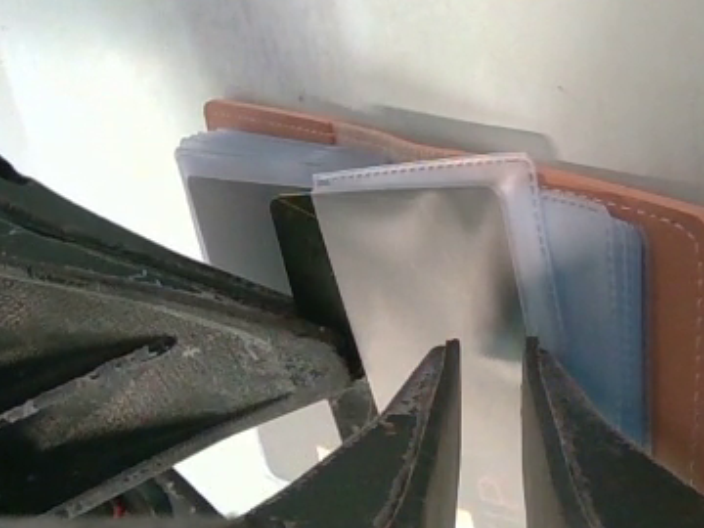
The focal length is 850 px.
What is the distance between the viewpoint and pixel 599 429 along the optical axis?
99mm

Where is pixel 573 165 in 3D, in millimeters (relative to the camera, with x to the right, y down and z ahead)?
(35, -16, 129)

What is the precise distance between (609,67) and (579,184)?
19 mm

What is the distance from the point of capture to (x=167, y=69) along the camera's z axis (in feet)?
0.848

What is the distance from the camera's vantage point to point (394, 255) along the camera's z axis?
161 mm

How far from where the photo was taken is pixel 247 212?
197 millimetres

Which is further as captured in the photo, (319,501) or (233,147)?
(233,147)

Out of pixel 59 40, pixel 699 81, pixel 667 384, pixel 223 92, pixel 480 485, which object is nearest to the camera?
pixel 699 81

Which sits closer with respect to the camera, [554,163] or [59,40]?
[554,163]

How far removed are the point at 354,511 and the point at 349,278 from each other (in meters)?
0.095

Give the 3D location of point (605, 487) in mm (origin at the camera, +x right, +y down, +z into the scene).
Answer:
(26, 23, 82)

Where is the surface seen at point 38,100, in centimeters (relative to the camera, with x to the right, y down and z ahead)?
(-13.6, -7.2, 40.1)

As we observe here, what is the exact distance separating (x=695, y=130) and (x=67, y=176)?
1.135ft

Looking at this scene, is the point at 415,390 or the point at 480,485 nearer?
the point at 415,390

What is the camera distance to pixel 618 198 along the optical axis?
0.121m

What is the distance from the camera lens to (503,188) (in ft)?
0.447

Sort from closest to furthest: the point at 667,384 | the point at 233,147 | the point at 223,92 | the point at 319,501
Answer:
the point at 319,501, the point at 667,384, the point at 233,147, the point at 223,92

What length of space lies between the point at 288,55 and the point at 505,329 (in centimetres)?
8.6

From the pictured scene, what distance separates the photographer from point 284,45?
0.195 meters

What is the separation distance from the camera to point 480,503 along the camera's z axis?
0.554 ft

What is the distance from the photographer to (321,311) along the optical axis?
18.6cm

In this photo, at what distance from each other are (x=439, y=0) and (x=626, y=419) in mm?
77

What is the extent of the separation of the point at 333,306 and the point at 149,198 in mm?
153
